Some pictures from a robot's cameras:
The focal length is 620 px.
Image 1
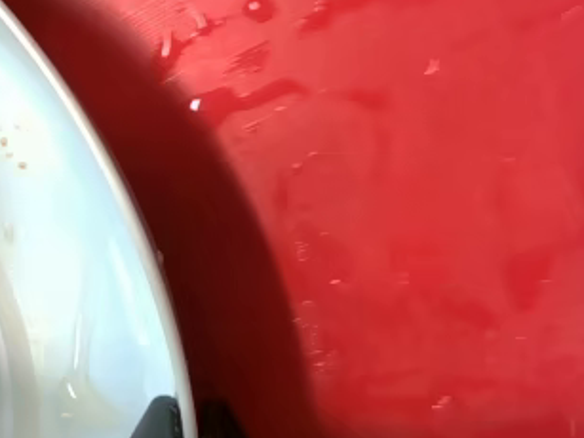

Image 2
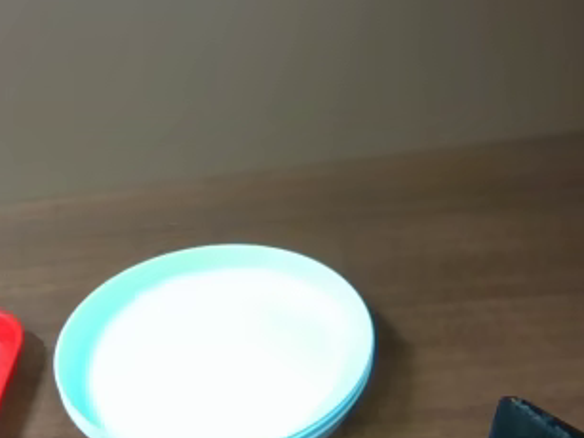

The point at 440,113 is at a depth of 618 millimeters.
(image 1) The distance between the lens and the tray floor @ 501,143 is 86 millimeters.
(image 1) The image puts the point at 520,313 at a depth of 90 millimeters.
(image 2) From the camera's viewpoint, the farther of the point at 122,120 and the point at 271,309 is the point at 122,120.
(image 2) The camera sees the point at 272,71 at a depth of 575 millimeters.
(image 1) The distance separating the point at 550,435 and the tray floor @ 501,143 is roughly 41 millimeters.
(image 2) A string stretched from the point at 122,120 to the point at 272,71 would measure 151 millimeters.
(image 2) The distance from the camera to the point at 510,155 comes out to 603 millimeters.
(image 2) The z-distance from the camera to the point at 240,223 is 525 millimeters.
